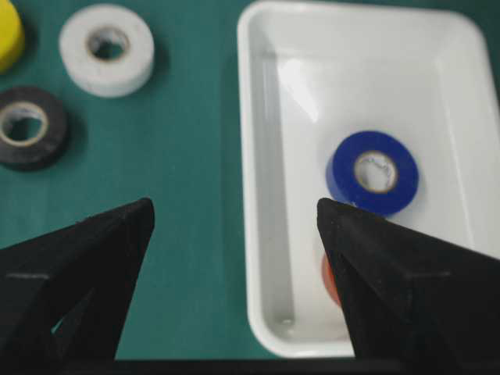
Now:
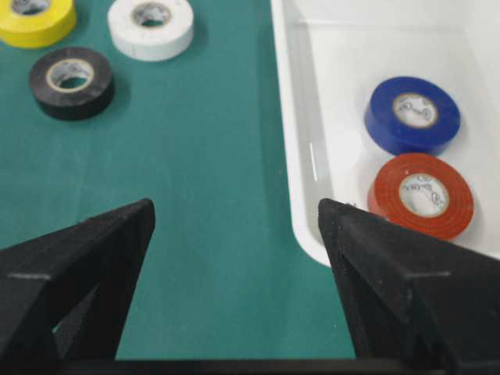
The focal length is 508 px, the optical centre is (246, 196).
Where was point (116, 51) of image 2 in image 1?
[70, 85]
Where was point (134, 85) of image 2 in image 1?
[91, 128]
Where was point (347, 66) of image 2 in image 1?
[313, 108]
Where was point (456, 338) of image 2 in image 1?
on the gripper
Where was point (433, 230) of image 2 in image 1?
hidden
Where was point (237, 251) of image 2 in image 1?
[194, 322]
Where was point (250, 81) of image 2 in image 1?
[213, 125]
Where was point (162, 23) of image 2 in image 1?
[121, 48]
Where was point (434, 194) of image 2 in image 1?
hidden
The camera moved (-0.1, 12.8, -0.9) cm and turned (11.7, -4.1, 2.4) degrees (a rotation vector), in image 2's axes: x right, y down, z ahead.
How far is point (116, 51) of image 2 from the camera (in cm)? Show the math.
In image 1: (70, 85)
Lens distortion: small
With the camera's turn undone = (70, 85) rotated by (-11.7, 4.1, -2.4) degrees = (111, 198)
Shift in y = 198 - 51 = 147 px
Pixels from centre = 198 - 196 = 2 px
Depth = (focal length · move down - pixels from centre · move ahead) / shift = (508 · 12.8 - 2 · (-0.9)) / 147 = (6502.4 - (-1.8)) / 147 = 6504.2 / 147 = 44.2 cm
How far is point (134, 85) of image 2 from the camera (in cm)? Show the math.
In image 1: (91, 128)
Lens distortion: small
With the camera's turn undone = (91, 128) rotated by (-11.7, 4.1, -2.4) degrees = (130, 238)
Shift in y = 238 - 85 = 153 px
Pixels from centre = 238 - 196 = 42 px
Depth = (focal length · move down - pixels from centre · move ahead) / shift = (508 · 12.8 - 42 · (-0.9)) / 153 = (6502.4 - (-37.8)) / 153 = 6540.2 / 153 = 42.7 cm
